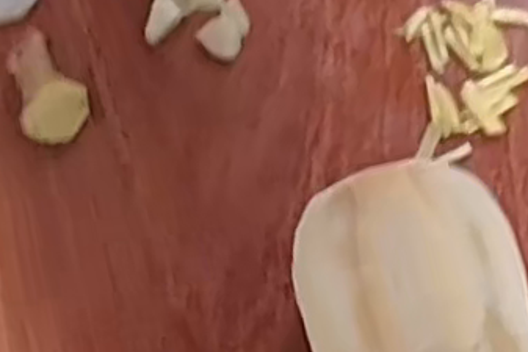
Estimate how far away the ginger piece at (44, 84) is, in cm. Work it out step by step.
Opposite edges: (33, 27), (58, 145)
True span ≈ 4.8 cm
Span in pixels = √((58 - 33)² + (145 - 27)²) = 121 px
Focal length ≈ 960 px
Depth = focal length × true span / span in pixels = 960 × 4.8 / 121 = 38.1 cm
